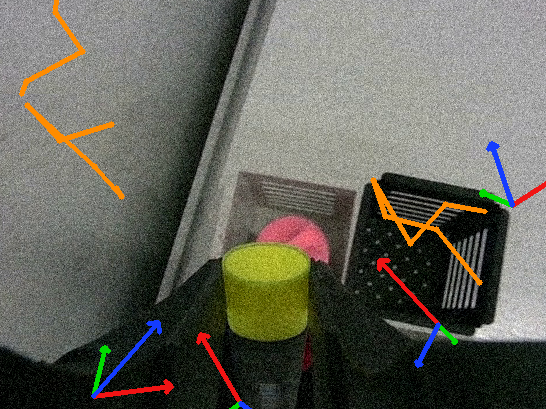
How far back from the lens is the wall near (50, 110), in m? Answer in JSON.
{"result_m": 0.304}
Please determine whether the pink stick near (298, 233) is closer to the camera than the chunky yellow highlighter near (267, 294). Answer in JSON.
{"result": false}
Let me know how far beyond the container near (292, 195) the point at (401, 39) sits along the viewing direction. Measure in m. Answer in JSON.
{"result_m": 0.094}
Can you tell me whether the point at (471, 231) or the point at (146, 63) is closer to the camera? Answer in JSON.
{"result": "point at (471, 231)"}
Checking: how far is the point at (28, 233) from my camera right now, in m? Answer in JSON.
{"result_m": 0.310}
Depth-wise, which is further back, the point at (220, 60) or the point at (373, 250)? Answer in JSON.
{"result": "point at (220, 60)"}
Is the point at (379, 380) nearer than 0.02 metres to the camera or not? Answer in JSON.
{"result": false}
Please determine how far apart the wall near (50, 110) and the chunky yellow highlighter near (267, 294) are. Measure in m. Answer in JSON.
{"result_m": 0.243}
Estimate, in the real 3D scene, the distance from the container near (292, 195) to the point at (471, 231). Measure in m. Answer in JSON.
{"result_m": 0.124}
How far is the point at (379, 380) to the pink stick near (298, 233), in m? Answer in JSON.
{"result_m": 0.204}
